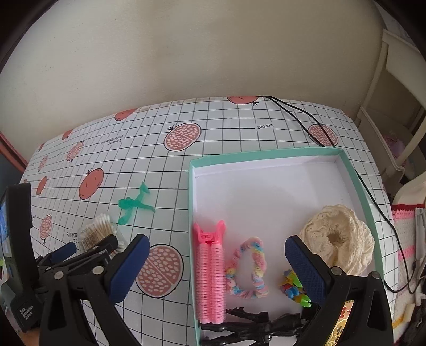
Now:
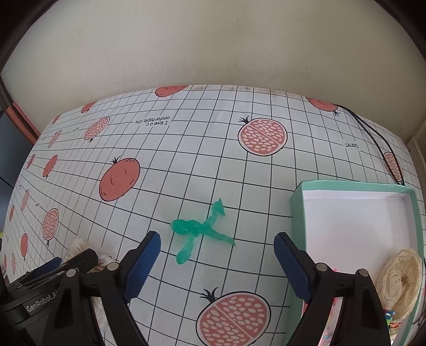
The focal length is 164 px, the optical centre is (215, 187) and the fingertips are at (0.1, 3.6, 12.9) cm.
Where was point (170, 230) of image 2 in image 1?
[119, 208]
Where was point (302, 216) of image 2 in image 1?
[191, 186]
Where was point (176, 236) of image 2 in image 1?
[122, 211]
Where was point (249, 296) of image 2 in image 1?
[166, 247]
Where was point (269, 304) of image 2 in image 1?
[181, 254]
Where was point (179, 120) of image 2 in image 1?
[129, 137]
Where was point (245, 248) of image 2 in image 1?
[162, 213]
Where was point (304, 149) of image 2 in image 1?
[213, 139]
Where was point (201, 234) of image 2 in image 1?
[136, 207]
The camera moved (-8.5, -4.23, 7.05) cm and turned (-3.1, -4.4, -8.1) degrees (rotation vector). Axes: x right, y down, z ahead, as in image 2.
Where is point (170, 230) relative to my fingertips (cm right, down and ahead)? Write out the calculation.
Same point in image 1: (119, 208)
Lens distortion: noticeable, but triangulation still works here
Corrected for the turn = (119, 208) rotated by (3.1, 4.4, 8.1) degrees = (134, 186)
Disparity in y = 186 - 230 = -44 px
Pixels from centre = 186 - 187 = -1 px
Depth = (focal length * move down - pixels from centre * move ahead) / disparity = (164 * (-4.23) - (-1) * 7.05) / (-44) = (-693.72 - (-7.05)) / (-44) = -686.67 / (-44) = 15.6 cm
Right of the camera: about -4.6 cm
Down from the camera: about 4.3 cm
From the fingertips = (right, down, depth) - fingertips = (-4.6, 4.3, 15.6) - (0.1, 3.6, 12.9) = (-4.7, 0.7, 2.7) cm
Between the fingers? no
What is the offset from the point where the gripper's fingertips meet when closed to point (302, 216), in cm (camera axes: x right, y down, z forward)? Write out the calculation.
Same point in image 1: (191, 186)
Lens distortion: too large to triangulate
Depth by eye: about 11.9 cm
Right of the camera: about 7.0 cm
Down from the camera: about 2.4 cm
From the fingertips = (right, down, depth) - fingertips = (7.0, 2.4, 11.9) - (0.1, 3.6, 12.9) = (6.9, -1.2, -1.0) cm
Between the fingers? no
